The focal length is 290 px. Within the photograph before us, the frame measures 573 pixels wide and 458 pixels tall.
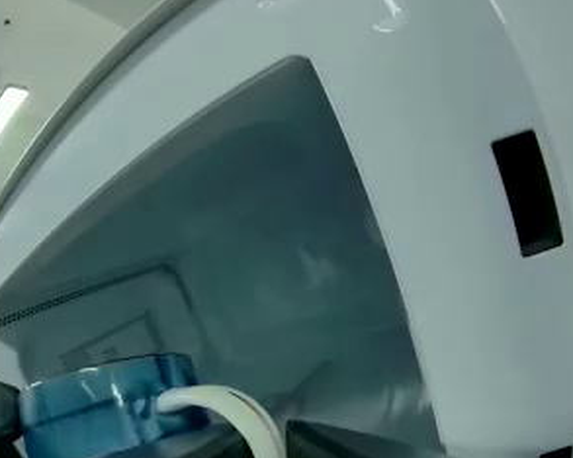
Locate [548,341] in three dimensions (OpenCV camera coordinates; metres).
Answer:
(0.054, 0.021, 0.046)

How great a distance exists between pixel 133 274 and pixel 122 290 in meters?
0.027

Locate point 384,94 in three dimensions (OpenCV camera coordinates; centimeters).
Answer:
(1.9, -2.7, 5.6)

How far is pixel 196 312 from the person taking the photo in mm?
389

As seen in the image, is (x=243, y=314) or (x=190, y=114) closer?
(x=190, y=114)

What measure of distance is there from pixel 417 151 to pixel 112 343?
0.350 m

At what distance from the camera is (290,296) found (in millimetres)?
355

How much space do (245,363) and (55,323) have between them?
0.746 feet

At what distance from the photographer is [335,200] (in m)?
0.314

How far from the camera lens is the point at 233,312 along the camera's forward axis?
38.2 cm

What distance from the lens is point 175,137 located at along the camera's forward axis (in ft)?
0.245

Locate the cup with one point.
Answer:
(106,410)

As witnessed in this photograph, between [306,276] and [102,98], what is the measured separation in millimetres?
293

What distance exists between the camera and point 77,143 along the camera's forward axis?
83 millimetres

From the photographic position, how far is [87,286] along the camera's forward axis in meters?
0.262

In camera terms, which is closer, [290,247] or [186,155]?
[186,155]

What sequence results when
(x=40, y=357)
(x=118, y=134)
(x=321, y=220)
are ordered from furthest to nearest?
1. (x=321, y=220)
2. (x=40, y=357)
3. (x=118, y=134)

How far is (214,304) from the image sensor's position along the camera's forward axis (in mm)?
387
